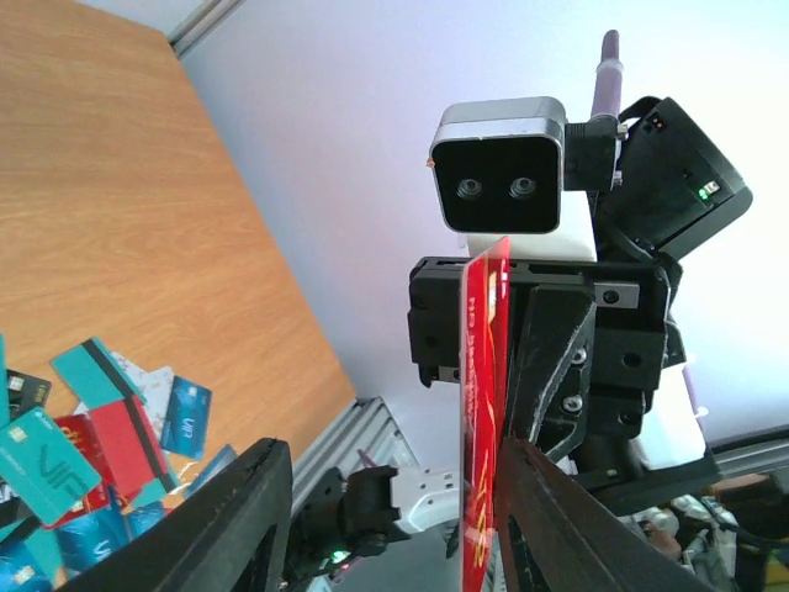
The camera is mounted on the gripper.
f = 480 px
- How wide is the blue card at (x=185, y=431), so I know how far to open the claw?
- 5 cm
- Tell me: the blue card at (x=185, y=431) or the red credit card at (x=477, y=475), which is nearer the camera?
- the red credit card
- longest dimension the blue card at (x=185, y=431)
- 8 cm
